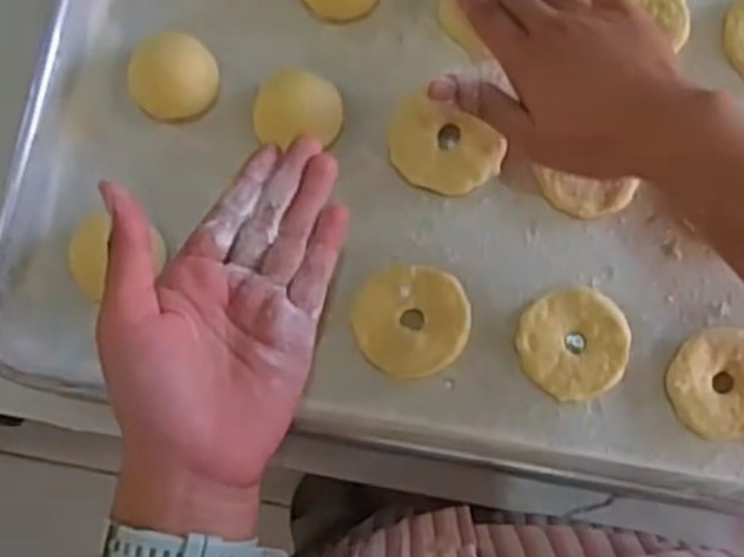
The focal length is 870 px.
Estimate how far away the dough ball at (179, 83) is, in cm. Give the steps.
Endpoints: (126, 76), (220, 76)
True span ≈ 4.8 cm
Apparent span = 220 - 126 = 94 px
Distance = focal length × true span / apparent span = 870 × 4.8 / 94 = 44.4 cm
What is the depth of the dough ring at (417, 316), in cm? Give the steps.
Endpoints: (350, 323), (471, 323)
True span ≈ 6.3 cm
Apparent span = 471 - 350 = 121 px
Distance = focal length × true span / apparent span = 870 × 6.3 / 121 = 45.3 cm
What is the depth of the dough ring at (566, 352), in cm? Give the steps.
Endpoints: (572, 286), (572, 403)
True span ≈ 6.2 cm
Apparent span = 403 - 286 = 117 px
Distance = focal length × true span / apparent span = 870 × 6.2 / 117 = 46.1 cm
